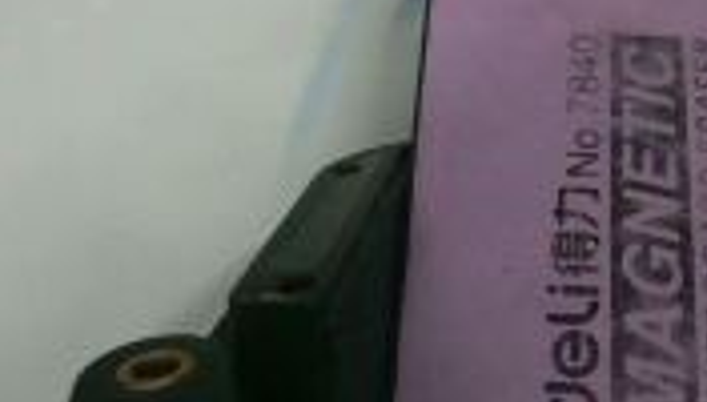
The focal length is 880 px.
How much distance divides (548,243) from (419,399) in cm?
1.9

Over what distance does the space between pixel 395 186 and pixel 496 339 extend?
18 millimetres

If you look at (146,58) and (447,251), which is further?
(146,58)

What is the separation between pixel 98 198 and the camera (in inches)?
5.25

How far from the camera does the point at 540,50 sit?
0.293 feet

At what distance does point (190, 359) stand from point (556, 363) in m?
0.031

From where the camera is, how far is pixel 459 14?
0.093 m

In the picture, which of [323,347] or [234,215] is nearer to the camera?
[323,347]

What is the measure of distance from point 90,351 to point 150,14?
0.174ft

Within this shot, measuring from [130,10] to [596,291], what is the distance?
9.5cm

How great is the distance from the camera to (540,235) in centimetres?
8.2

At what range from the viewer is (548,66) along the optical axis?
0.290ft

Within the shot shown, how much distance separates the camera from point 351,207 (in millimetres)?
81

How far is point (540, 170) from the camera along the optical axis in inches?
3.32

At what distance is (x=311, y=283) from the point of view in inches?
2.79

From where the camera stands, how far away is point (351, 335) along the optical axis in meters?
0.072

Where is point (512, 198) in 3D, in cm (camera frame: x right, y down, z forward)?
(1.5, 0.0, 8.4)

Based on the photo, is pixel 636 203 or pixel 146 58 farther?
pixel 146 58

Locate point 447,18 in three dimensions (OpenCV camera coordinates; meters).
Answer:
(0.010, -0.019, 0.093)

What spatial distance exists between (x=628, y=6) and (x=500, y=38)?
15mm

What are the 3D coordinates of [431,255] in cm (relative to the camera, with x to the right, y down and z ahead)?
(0.8, 0.5, 8.3)
